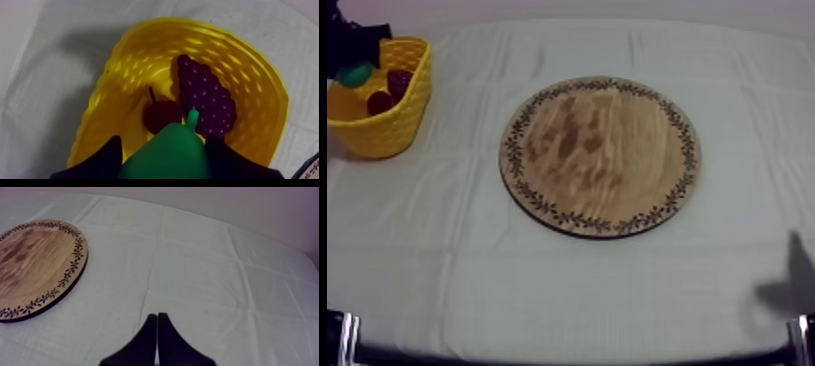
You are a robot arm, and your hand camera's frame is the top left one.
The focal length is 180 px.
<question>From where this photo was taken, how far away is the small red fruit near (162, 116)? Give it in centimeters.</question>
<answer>24.0 cm</answer>
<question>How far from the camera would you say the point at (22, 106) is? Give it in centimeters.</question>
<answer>28.8 cm</answer>
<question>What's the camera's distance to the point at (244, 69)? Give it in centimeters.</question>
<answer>20.6 cm</answer>
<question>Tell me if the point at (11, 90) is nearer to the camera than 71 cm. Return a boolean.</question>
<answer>true</answer>
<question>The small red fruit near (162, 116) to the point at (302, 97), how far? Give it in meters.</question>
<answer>0.279 m</answer>
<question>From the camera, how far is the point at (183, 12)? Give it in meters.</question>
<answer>0.290 m</answer>
